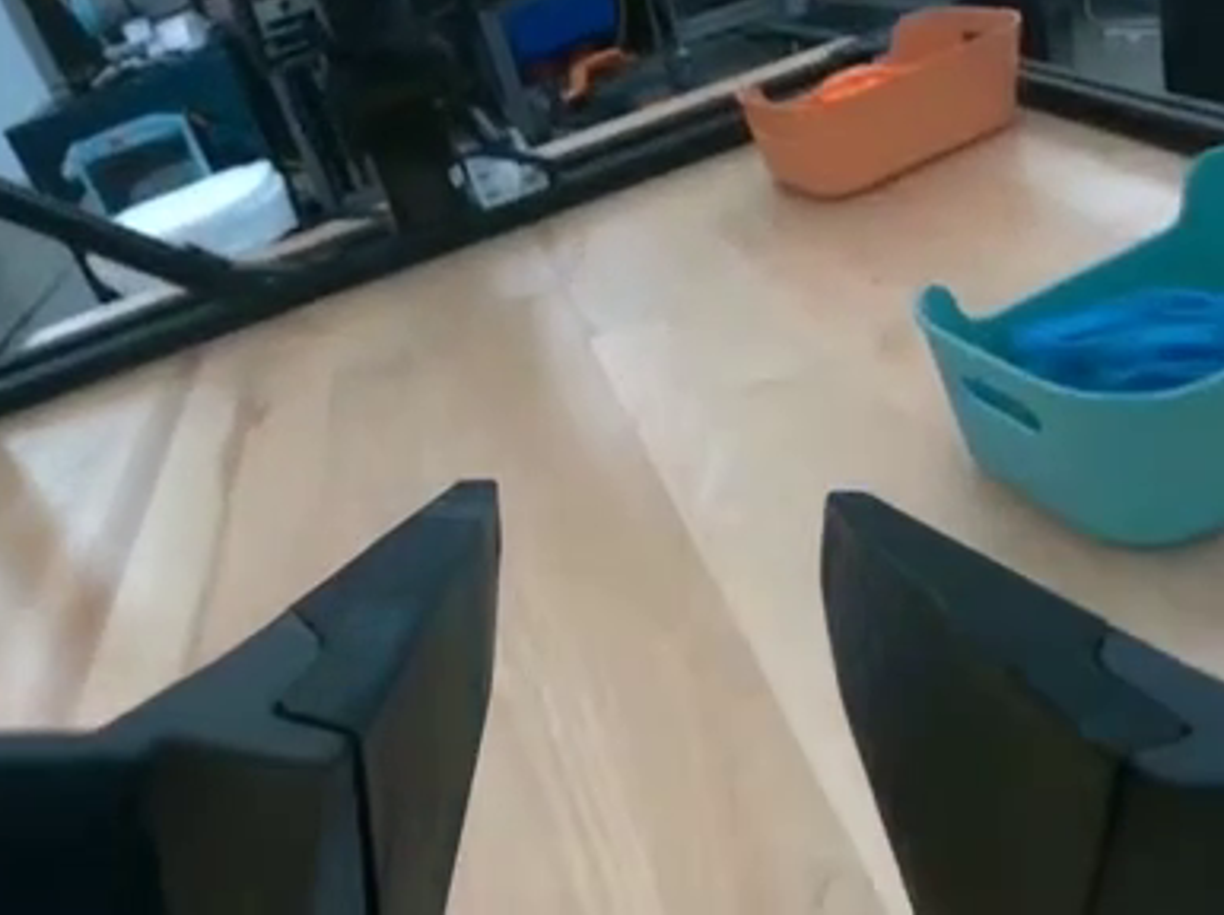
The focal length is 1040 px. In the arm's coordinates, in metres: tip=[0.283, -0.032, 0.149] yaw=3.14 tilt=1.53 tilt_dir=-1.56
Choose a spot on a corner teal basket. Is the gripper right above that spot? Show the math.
Corner teal basket: pixel (1152, 465)
Where the gripper would land: below the image
Error right in the image ≈ 0.106 m
Error up in the image ≈ 0.142 m
Image right, in the arm's axes = (cos(yaw), sin(yaw)) = (cos(3.14), sin(3.14)) = (-1.000, 0.002)
Image up, in the arm's axes = (-sin(yaw), cos(yaw)) = (-0.002, -1.000)
Move = error right · image right + error up · image up = 0.106 · (-1.000, 0.002) + 0.142 · (-0.002, -1.000) = (-0.106, -0.142) m
Target = tip + move = (0.283, -0.032) + (-0.106, -0.142) = (0.177, -0.174) m
Distance to move = √((-0.106)² + (-0.142)²) = 0.177 m
Lined up (within 0.02 m)? 0.177 ≥ 0.02, so no
